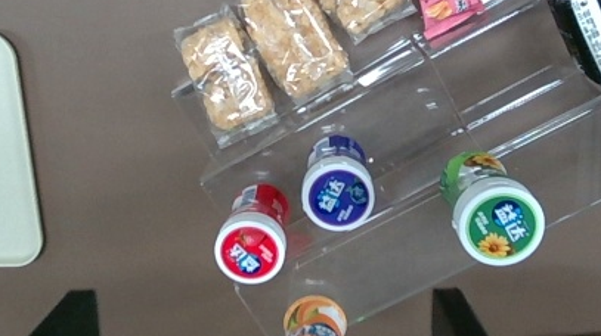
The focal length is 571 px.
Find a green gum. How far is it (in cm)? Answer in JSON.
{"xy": [496, 215], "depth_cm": 35.9}
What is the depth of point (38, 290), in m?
0.65
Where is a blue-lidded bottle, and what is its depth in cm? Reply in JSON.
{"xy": [338, 189], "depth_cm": 42.8}
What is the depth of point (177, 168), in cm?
60.9
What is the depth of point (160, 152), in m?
0.61
